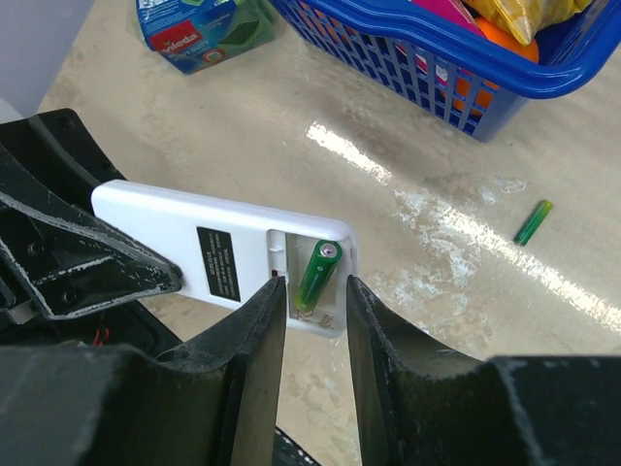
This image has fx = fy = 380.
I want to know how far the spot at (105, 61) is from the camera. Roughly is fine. 49cm.
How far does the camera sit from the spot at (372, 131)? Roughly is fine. 38cm.
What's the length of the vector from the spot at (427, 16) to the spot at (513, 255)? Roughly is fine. 24cm.
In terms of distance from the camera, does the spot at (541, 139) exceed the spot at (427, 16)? Yes.
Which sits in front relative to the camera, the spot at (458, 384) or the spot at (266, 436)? The spot at (458, 384).
